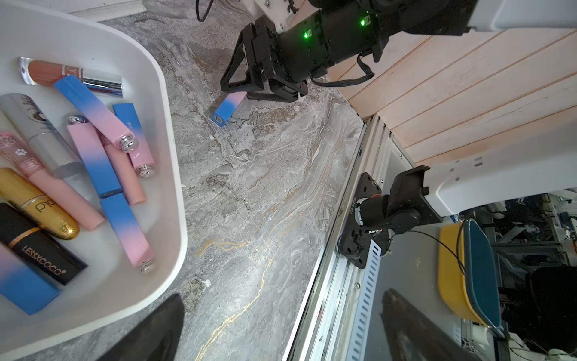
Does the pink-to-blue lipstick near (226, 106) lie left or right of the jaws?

left

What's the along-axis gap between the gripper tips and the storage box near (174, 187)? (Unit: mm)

108

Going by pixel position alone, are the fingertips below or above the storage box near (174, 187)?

below

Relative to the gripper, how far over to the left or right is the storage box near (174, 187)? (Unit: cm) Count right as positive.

-10.3

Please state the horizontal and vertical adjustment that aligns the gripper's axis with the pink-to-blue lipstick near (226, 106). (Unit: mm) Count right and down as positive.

-85, -48

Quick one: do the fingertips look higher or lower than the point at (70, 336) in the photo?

higher

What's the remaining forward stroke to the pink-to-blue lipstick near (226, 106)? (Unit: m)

0.259

